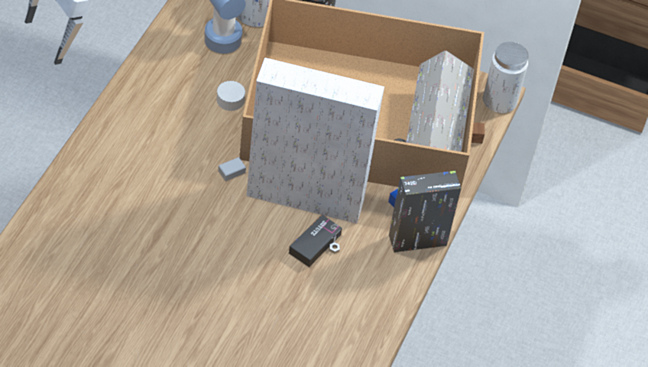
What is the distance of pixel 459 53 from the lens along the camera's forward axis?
3.165 meters

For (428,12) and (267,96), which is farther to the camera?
(428,12)

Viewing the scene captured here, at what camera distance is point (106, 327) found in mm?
2788

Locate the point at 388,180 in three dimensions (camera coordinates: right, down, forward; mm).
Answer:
(115, -6, 3016)

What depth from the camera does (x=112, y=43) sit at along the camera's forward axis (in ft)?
13.897

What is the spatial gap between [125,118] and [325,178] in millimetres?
419

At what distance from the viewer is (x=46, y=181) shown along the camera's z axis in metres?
2.964

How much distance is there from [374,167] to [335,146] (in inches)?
7.44

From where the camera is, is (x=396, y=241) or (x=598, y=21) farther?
(x=598, y=21)

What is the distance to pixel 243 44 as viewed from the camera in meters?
3.208

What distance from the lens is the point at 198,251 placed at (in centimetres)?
290.1

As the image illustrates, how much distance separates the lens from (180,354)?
2769 millimetres

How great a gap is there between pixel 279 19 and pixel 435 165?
0.440 meters

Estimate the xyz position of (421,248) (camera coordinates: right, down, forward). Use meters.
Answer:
(0.170, 0.114, 2.945)

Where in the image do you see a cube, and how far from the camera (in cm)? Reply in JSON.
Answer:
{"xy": [477, 133], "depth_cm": 308.7}

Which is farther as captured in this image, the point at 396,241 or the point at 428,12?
the point at 428,12

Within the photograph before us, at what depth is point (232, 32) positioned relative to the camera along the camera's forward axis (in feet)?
10.414

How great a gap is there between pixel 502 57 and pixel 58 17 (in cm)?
158.0
